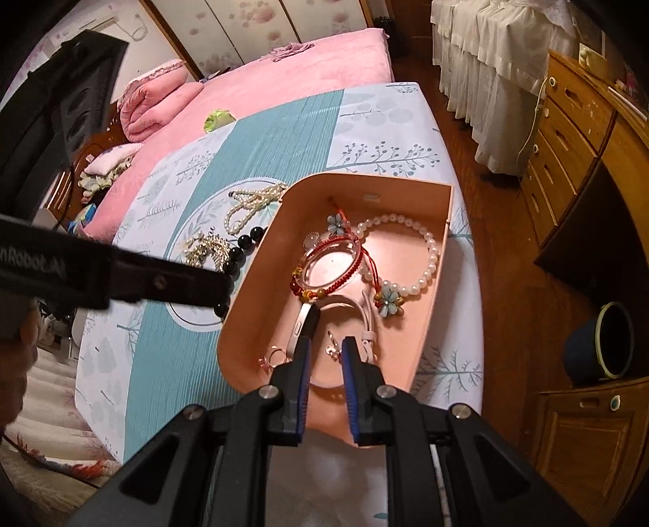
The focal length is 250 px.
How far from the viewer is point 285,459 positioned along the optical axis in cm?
15.2

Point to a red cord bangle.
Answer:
[336, 258]

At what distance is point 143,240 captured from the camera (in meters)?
0.35

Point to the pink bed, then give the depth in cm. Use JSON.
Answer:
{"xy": [283, 80], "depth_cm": 80.6}

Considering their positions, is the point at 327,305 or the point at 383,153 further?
the point at 383,153

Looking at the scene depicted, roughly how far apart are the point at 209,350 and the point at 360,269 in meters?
0.16

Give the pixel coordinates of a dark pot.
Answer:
(609, 341)

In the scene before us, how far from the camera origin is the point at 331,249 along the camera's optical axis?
0.21 metres

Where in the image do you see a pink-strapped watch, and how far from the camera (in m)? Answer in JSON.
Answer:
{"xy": [298, 328], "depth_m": 0.169}

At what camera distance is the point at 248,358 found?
0.587ft

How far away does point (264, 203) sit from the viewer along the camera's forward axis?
0.882 feet

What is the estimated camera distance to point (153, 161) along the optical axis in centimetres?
91.4

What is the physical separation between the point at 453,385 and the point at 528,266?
916 mm

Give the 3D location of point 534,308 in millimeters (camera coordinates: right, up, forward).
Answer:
(761, -104, 661)

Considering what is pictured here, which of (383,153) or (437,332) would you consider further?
(383,153)

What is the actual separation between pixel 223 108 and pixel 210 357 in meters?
1.15

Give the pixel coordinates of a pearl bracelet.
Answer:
(410, 251)

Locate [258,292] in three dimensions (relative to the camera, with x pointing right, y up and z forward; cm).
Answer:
(-5.1, -1.0, 18.4)

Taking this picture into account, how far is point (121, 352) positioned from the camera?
25.7 centimetres

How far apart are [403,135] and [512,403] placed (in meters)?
0.84

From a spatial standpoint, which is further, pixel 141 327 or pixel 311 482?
pixel 141 327

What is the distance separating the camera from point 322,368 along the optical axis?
17.4cm
